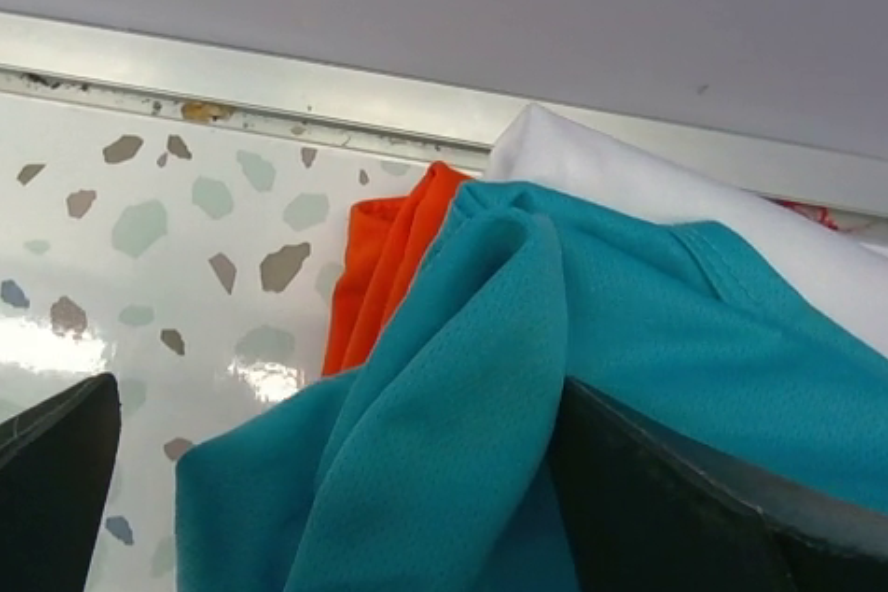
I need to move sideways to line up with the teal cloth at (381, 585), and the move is 0.8 cm to the right.
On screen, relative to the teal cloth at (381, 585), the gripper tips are higher.
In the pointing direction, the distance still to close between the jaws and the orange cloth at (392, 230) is 6.5 cm.
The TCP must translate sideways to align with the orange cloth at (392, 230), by 1.7 cm to the right.
